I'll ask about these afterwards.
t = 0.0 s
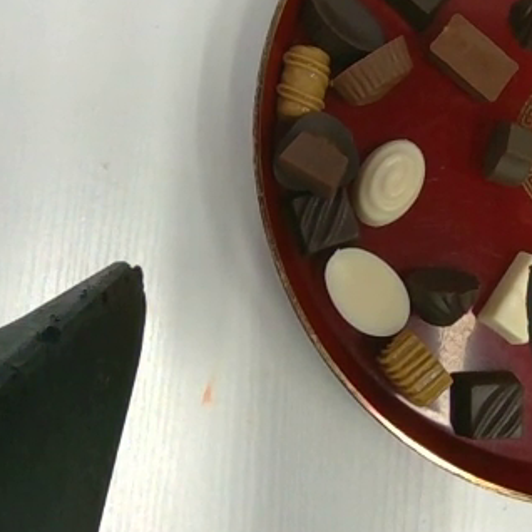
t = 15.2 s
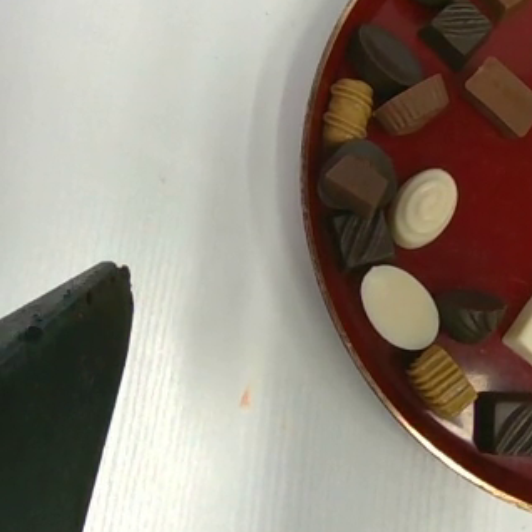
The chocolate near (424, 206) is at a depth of 33 cm.
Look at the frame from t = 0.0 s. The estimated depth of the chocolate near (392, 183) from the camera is 30 cm.
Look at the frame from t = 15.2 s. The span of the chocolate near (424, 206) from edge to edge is 3 cm.
